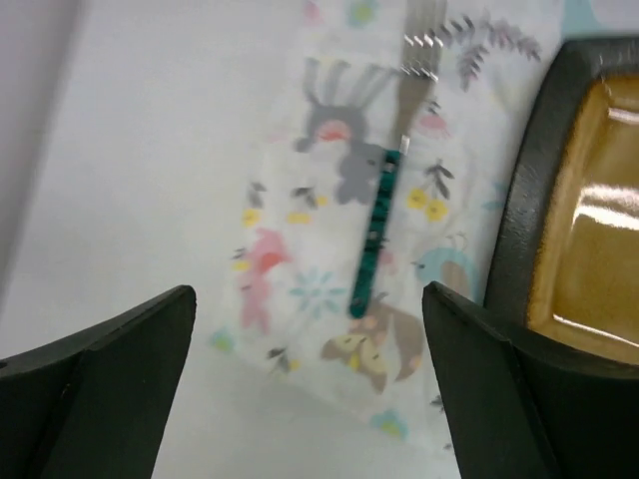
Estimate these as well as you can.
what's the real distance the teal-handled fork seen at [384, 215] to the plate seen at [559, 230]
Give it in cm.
Taking depth into account, the teal-handled fork seen at [384, 215] and the plate seen at [559, 230] are 10.3 cm apart.

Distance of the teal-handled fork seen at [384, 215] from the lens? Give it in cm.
The teal-handled fork seen at [384, 215] has a depth from the camera of 26.7 cm.

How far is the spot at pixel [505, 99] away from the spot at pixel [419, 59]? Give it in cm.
From the spot at pixel [505, 99] to the spot at pixel [419, 59] it is 6.4 cm.

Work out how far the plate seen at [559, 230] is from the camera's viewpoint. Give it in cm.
The distance between the camera and the plate seen at [559, 230] comes out to 22.0 cm.

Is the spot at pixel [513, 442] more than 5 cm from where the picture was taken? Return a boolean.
True

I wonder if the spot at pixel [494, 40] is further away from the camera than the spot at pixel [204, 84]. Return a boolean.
False

